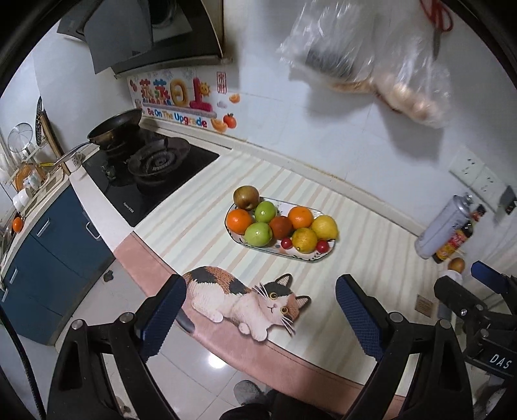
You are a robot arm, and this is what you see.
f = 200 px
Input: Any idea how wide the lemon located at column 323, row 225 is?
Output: 56 mm.
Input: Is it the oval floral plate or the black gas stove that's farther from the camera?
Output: The black gas stove.
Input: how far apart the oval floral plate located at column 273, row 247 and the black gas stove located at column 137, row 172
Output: 538 mm.
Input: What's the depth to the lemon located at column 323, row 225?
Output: 445 mm.
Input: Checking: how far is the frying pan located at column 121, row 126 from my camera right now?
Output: 640 mm.
